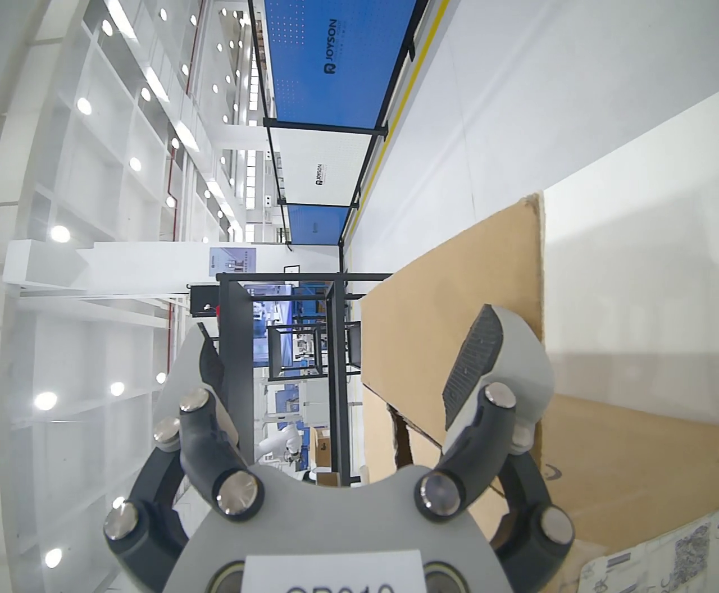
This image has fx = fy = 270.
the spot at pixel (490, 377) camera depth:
3 in
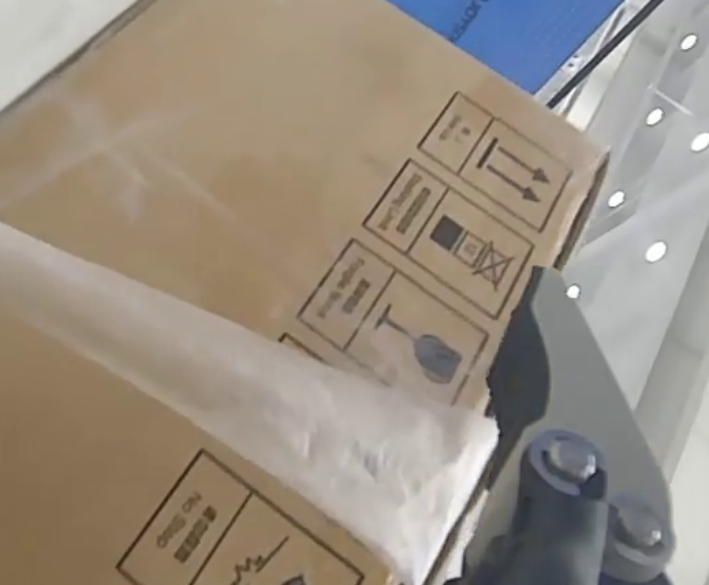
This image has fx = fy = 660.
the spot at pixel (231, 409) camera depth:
6 in
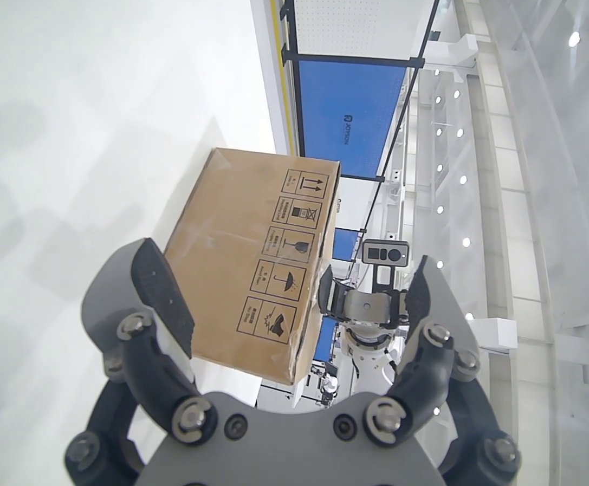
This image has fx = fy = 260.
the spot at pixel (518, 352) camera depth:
178 in
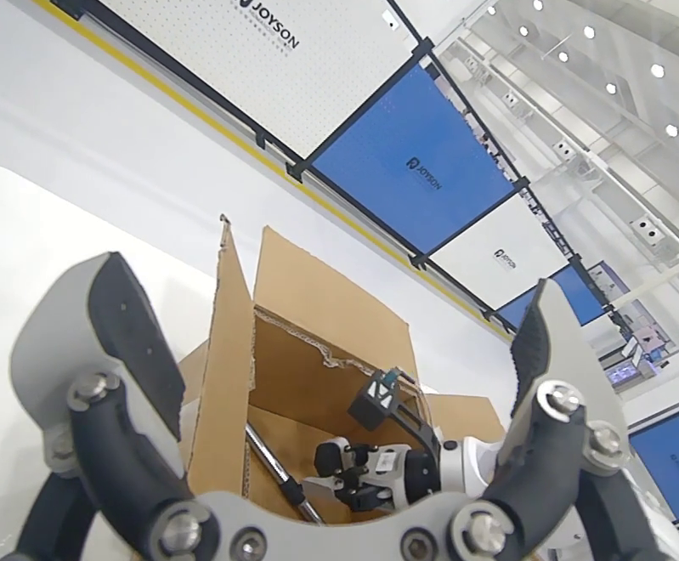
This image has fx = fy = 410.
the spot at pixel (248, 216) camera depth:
81 in
